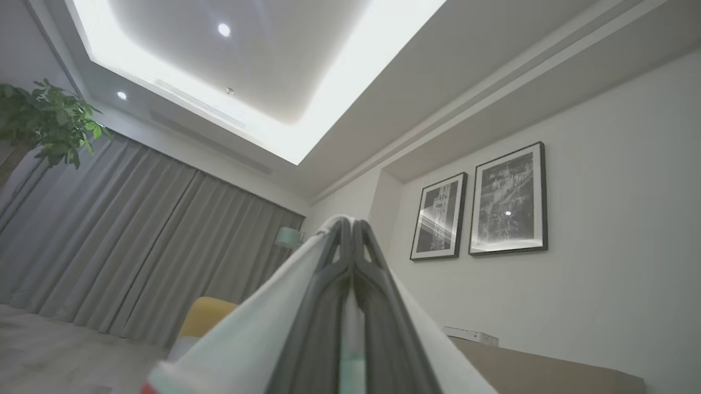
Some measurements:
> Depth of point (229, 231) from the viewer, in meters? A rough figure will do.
Roughly 3.50 m.
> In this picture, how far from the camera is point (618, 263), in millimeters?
Point (618, 263) sits about 940 mm away.
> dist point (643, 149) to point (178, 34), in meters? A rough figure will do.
Looks like 3.13 m.
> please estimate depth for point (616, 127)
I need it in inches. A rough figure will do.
It's about 45 in away.
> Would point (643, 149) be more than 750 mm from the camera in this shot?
Yes.
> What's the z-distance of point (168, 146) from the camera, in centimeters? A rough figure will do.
It's about 332 cm away.
